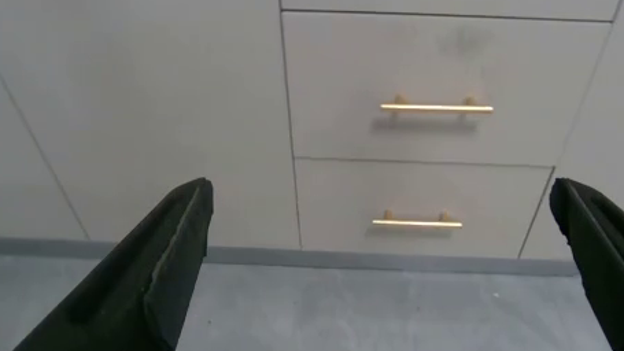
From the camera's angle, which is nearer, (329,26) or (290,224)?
(329,26)

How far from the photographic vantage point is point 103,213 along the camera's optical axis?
2.758 feet

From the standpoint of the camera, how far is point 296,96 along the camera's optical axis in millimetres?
639

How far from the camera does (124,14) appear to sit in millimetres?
595

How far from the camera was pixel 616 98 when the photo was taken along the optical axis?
1.924 ft

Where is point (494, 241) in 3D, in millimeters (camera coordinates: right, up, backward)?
(332, -121, -787)

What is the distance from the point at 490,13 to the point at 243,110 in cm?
35.3

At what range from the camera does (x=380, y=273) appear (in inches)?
36.32

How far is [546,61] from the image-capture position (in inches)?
22.18

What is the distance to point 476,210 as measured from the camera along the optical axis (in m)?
0.741

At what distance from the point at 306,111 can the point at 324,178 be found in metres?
0.126

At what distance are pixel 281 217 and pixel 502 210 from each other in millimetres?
380

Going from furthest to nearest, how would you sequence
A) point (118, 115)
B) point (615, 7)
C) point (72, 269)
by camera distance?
point (72, 269) → point (118, 115) → point (615, 7)

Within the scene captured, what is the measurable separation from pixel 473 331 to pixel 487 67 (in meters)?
0.502

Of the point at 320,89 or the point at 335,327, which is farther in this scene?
the point at 335,327

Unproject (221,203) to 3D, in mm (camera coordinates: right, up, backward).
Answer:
(-154, -50, -791)

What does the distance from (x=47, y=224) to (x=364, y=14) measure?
0.704 m

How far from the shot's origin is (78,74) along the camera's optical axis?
2.165ft

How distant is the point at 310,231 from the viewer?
81.3cm

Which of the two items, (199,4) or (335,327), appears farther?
(335,327)

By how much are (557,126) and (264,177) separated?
0.452m

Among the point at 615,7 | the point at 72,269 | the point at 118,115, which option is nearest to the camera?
the point at 615,7

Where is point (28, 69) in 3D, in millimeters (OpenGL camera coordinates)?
(-389, 145, -663)
